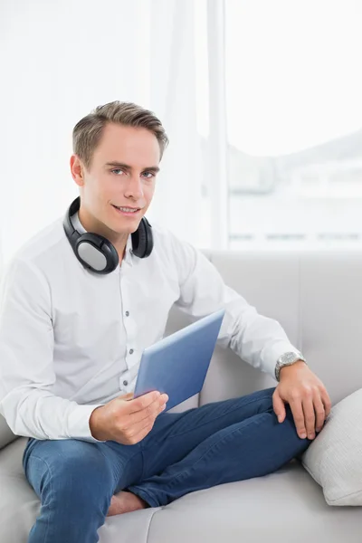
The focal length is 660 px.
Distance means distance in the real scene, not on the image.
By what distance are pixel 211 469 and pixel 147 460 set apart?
15cm

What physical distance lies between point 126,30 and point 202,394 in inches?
54.3

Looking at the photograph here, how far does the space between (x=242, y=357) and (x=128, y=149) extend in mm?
610

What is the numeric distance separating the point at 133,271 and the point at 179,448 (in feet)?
1.42

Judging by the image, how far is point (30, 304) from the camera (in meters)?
1.43

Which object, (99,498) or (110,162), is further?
(110,162)

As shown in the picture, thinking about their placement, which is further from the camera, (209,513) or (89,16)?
(89,16)

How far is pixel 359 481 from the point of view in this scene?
4.23ft

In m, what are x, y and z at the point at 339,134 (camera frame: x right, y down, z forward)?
(0.63, -0.54, 2.62)

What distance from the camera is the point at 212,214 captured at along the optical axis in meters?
2.53

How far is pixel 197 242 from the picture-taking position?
248 centimetres

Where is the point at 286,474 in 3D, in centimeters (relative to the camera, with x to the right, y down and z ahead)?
(24, 46, 149)

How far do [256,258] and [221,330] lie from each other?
0.78ft

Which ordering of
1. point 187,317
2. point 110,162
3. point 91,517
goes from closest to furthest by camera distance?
point 91,517
point 110,162
point 187,317

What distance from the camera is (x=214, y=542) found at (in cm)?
125

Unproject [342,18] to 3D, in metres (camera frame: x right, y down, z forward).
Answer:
(0.62, -0.97, 2.53)

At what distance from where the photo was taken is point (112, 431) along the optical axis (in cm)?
126

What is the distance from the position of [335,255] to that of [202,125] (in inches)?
39.2

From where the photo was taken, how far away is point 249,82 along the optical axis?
2.59 metres

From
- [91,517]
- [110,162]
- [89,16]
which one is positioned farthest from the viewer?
[89,16]

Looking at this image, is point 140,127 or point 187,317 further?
point 187,317

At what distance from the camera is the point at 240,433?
57.7 inches

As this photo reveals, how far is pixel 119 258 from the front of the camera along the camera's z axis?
1.56 meters
